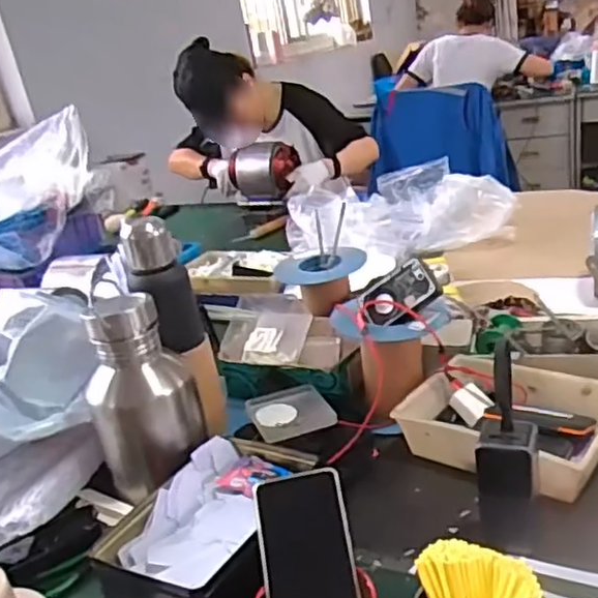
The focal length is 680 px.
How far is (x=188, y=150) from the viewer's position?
2164mm

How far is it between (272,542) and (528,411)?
368 mm

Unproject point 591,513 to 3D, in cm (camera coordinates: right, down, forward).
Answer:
(32.1, 23.6, 70.4)

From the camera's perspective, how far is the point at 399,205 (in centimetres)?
163.0

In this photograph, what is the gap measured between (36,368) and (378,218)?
0.928 metres

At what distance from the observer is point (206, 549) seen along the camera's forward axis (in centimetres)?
67.8

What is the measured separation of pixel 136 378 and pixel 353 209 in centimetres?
92.0

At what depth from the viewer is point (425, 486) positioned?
779 mm

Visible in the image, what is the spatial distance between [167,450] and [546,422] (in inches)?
17.54

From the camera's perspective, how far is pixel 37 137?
1.672m

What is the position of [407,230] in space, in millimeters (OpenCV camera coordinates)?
(237, -148, 1466)

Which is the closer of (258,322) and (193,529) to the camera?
(193,529)

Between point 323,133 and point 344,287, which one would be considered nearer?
point 344,287

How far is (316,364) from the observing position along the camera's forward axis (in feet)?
3.180

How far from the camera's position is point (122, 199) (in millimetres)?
2440

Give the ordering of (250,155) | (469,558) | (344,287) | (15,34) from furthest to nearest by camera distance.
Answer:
(15,34) > (250,155) > (344,287) > (469,558)

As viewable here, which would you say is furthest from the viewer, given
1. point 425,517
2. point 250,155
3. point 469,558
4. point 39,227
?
point 250,155

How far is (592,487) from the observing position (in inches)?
28.76

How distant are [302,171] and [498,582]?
59.73 inches

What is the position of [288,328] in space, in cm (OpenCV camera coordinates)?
(-1.3, 4.3, 98.7)

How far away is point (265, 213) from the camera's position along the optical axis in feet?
6.456

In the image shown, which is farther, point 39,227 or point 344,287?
point 39,227

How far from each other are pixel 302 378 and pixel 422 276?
22.3cm
